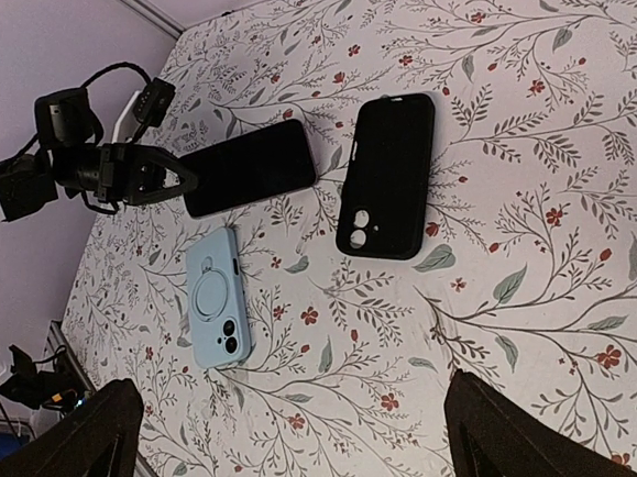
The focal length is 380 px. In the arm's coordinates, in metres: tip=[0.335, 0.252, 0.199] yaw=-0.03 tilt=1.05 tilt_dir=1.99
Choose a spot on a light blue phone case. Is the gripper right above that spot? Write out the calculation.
Light blue phone case: pixel (215, 289)
Where the gripper would land: (454, 377)
Error right in the picture ≈ -0.232 m
Error up in the picture ≈ 0.105 m
Picture right, in the arm's axes = (cos(yaw), sin(yaw)) = (cos(-0.03), sin(-0.03)) = (1.000, -0.030)
Picture up, in the arm's axes = (-sin(yaw), cos(yaw)) = (0.030, 1.000)
Move = error right × picture right + error up × picture up = -0.232 × (1.000, -0.030) + 0.105 × (0.030, 1.000) = (-0.229, 0.112) m
Target = tip + move = (0.335, 0.252) + (-0.229, 0.112) = (0.106, 0.364) m
Length of the move = √((-0.229)² + 0.112²) = 0.255 m
Lined up (within 0.02 m)? 0.255 ≥ 0.02, so no
